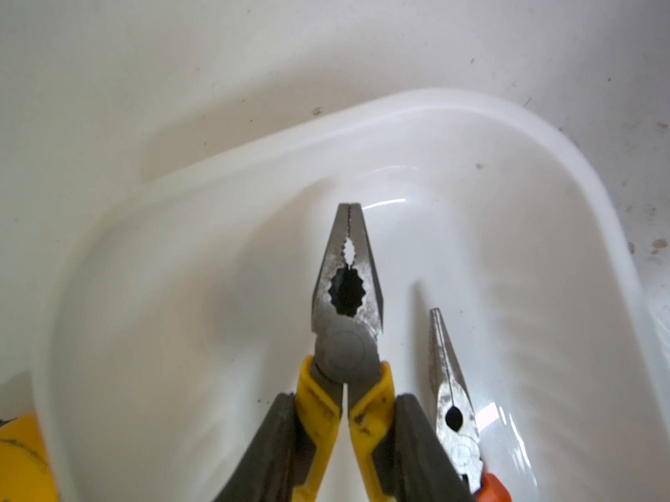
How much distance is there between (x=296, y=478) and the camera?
7.7 centimetres

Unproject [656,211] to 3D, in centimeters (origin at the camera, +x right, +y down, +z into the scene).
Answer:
(16.0, -1.9, 13.2)

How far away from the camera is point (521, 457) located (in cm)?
13.4

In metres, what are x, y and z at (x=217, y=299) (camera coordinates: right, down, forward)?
(-0.056, 0.022, 0.139)

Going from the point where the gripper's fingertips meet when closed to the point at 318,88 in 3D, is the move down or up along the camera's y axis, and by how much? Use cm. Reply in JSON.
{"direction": "up", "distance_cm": 12.5}

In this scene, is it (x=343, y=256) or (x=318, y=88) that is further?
(x=318, y=88)

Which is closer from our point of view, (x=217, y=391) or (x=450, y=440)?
(x=450, y=440)

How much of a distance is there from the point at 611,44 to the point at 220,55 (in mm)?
196

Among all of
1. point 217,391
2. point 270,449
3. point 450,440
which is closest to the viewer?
point 270,449

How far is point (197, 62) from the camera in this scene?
14.4 centimetres

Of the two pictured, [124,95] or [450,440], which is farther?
[124,95]

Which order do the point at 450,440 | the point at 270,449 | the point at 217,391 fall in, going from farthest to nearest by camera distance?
the point at 217,391 > the point at 450,440 > the point at 270,449

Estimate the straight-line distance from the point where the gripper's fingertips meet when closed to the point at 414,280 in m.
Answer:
0.063

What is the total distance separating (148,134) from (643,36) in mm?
253

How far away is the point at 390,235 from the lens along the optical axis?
13.3 centimetres

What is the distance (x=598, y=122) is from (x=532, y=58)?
45mm

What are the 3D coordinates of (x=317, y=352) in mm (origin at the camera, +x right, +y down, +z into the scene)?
(-5, 27, 81)

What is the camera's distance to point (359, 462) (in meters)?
0.075

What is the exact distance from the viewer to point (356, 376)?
0.078 metres

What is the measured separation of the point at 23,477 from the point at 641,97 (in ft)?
1.074

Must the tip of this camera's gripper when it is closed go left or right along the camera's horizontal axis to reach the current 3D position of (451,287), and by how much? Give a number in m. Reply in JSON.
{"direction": "right", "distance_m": 0.052}

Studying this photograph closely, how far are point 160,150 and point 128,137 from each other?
0.71 inches

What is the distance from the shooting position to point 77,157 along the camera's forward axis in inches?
5.81

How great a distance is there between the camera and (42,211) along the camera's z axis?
14.8 cm

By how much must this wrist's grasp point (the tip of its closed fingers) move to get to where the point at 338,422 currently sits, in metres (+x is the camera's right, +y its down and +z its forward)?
(-0.003, -0.004, -0.016)

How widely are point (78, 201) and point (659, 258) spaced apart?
11.46 inches

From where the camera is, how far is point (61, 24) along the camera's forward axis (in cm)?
14.9
